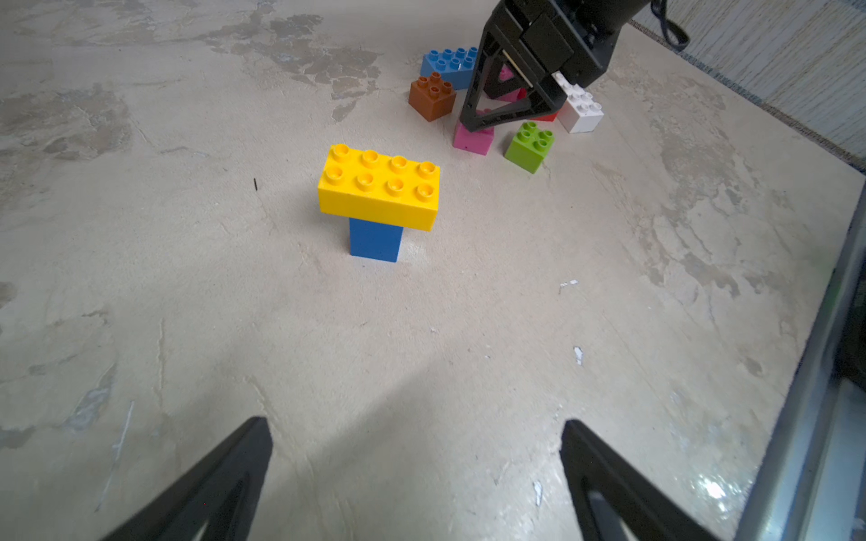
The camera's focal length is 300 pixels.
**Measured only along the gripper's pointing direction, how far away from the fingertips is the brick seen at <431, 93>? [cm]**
23.7 cm

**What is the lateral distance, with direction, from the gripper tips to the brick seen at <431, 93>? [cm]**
1.1 cm right

